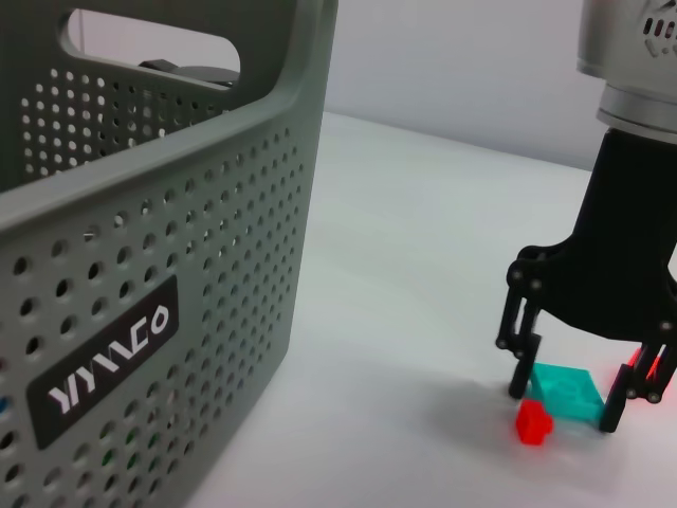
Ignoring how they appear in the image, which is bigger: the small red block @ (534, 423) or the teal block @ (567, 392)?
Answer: the teal block
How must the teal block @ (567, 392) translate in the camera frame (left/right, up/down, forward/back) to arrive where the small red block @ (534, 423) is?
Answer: left 26 mm, then down 10 mm, then back 28 mm
